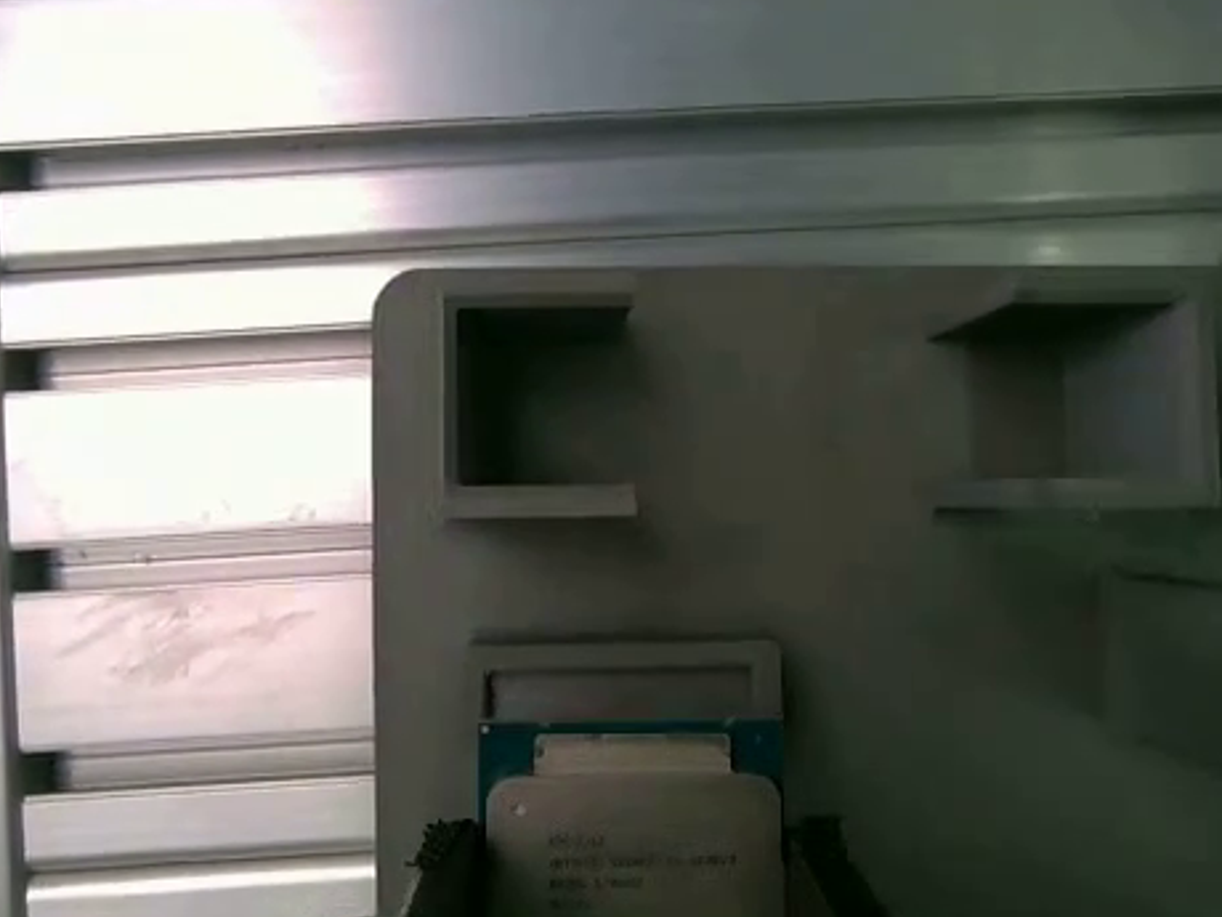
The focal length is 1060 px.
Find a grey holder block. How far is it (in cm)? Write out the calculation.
Pixel: (1087, 381)
Opposite edges: (965, 398), (1215, 398)
Apparent size = 1215 − 965 = 250 px
Real size ≈ 4.6 cm
Distance = focal length × real size ÷ apparent size = 1060 × 4.6 ÷ 250 = 19.5 cm
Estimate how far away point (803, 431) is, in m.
0.205
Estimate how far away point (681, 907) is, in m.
0.149
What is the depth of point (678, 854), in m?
0.149
